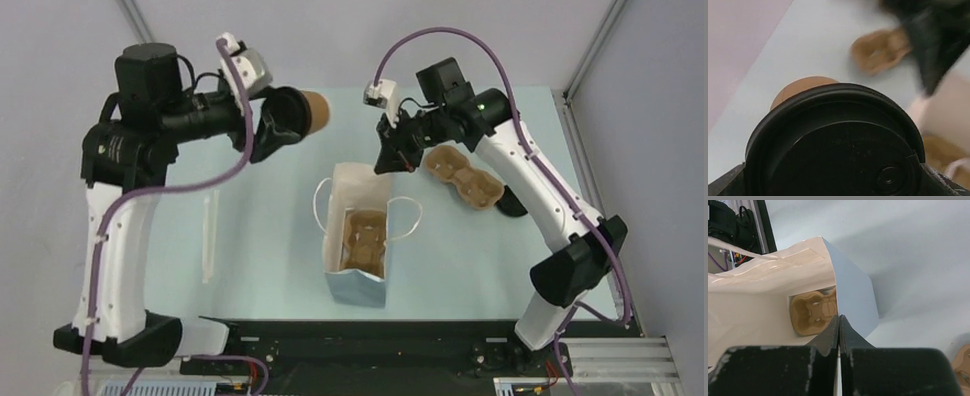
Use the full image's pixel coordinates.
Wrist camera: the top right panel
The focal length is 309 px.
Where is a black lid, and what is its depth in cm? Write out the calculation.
Position in the image: (834, 182)
Opposite edges: (745, 164), (920, 178)
Span in pixels = sqrt((920 - 745)**2 + (178 - 164)**2) = 176 px
Real span ~ 7.5 cm
Distance from the camera = focal length * real span / span in pixels = 309 * 7.5 / 176 = 13.2 cm
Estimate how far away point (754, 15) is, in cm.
72.3
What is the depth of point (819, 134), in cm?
11.8
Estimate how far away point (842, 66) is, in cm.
70.8
